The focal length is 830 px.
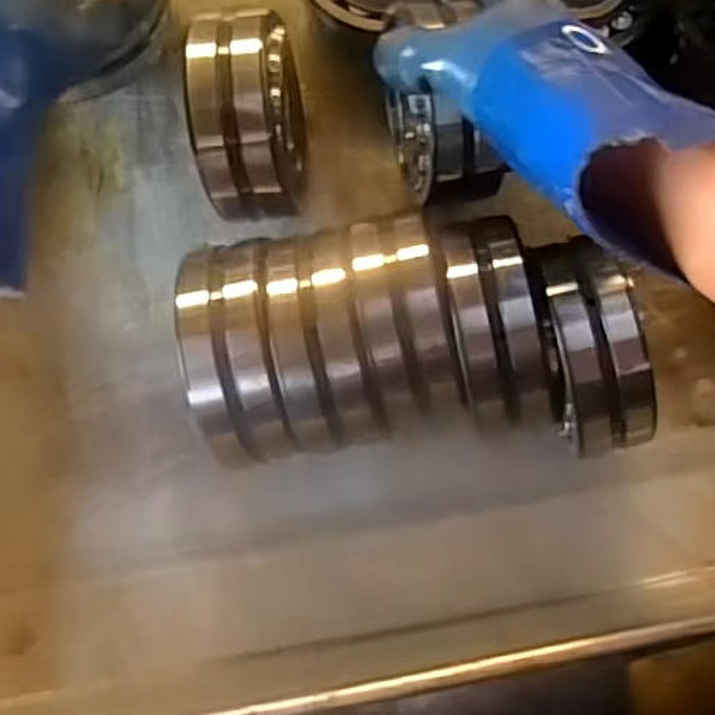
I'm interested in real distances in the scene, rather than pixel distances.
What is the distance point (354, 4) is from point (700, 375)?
31.7 cm

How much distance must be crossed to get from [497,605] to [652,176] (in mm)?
298

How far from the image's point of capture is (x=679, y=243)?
0.998 ft

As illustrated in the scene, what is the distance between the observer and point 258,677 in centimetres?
51.6

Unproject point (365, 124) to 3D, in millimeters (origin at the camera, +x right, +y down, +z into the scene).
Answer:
(6, -153, 537)

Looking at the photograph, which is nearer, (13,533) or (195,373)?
(195,373)

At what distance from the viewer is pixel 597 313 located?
39.4cm

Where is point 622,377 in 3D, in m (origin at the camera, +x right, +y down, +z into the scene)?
(0.128, 0.010, 0.392)

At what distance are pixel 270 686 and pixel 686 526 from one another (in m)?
0.254

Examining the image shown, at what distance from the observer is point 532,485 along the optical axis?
0.500 metres

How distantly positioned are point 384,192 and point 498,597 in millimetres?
255

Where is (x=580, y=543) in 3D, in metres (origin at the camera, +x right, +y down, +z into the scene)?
(0.133, 0.108, 0.496)

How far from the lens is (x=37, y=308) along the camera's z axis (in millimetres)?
551

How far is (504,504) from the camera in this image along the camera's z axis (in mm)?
504

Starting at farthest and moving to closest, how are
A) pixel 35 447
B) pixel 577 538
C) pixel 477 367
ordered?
pixel 35 447, pixel 577 538, pixel 477 367

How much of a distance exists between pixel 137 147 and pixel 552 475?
0.333 metres

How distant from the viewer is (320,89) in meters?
0.542

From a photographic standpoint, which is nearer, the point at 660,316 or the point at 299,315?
the point at 299,315

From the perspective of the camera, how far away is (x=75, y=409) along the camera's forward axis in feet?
1.792

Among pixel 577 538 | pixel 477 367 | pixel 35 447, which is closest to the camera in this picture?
pixel 477 367

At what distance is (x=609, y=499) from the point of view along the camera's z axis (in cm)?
49.6

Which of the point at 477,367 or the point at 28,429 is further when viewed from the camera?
the point at 28,429

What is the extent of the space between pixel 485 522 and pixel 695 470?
13.1cm
